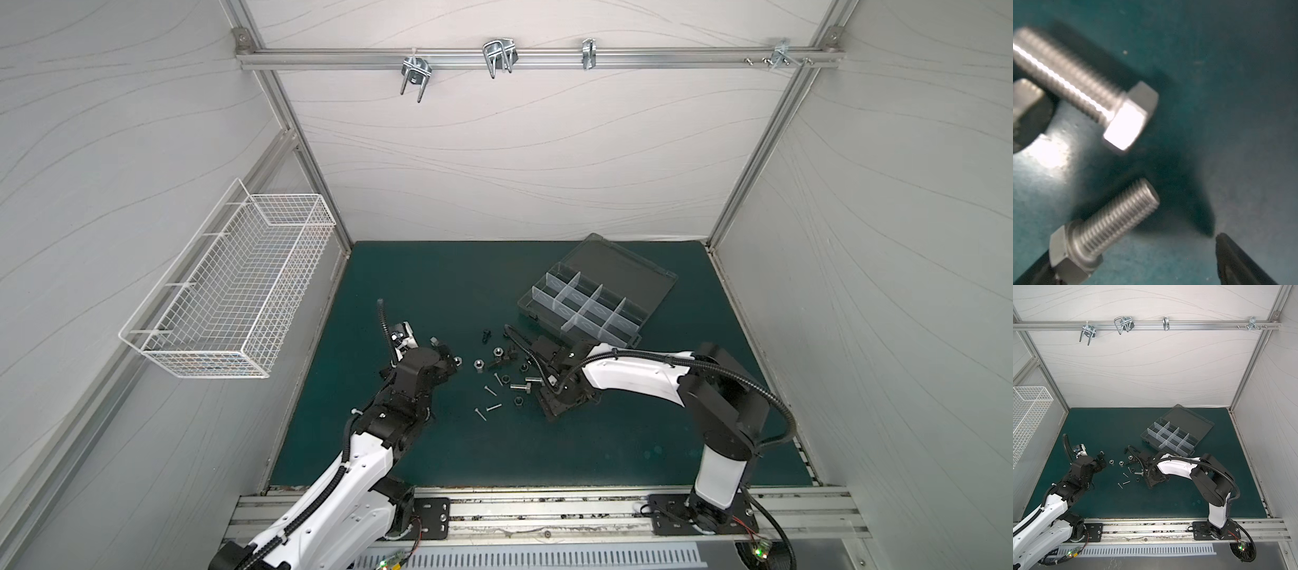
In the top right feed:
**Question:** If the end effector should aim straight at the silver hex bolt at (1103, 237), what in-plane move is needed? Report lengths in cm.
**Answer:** Left: 1.6 cm; up: 2.1 cm

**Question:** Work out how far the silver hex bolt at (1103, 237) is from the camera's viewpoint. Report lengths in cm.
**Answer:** About 7.5 cm

